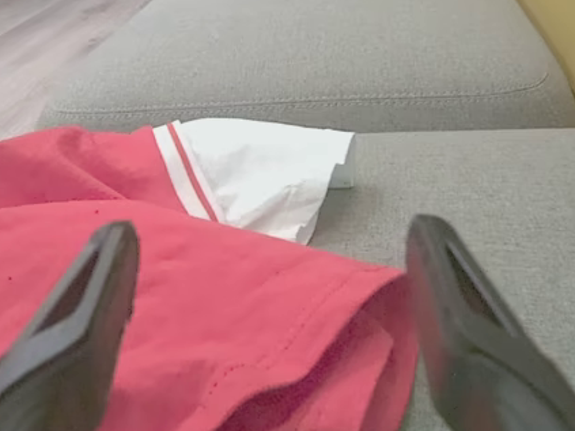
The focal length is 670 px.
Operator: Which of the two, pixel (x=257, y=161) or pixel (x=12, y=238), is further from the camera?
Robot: pixel (x=257, y=161)
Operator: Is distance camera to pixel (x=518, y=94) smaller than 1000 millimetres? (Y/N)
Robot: Y
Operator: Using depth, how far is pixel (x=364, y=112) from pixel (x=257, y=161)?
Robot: 300 millimetres
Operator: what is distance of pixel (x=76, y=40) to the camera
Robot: 2238 millimetres
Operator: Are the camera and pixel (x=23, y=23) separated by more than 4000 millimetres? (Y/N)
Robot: N
